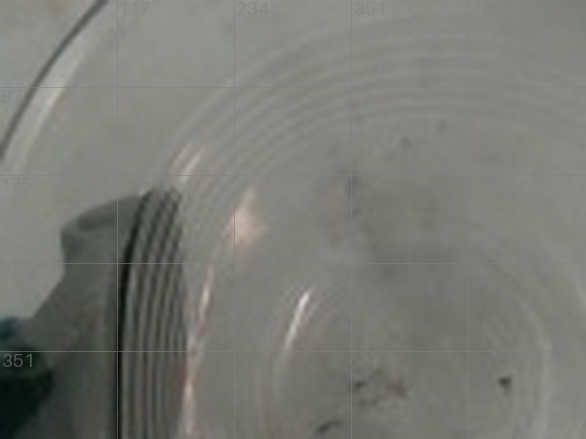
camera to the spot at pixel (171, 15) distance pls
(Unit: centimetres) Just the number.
17.2
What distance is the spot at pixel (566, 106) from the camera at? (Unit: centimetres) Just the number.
16.3
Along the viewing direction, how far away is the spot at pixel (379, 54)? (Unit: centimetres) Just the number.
16.8
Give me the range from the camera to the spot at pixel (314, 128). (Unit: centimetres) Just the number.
16.5
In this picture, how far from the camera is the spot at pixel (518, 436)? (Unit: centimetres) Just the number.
13.8
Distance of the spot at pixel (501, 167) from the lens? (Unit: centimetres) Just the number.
16.1
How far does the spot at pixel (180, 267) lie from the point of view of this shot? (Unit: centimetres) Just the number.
15.4
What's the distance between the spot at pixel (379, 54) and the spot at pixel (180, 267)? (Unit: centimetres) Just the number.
5.2
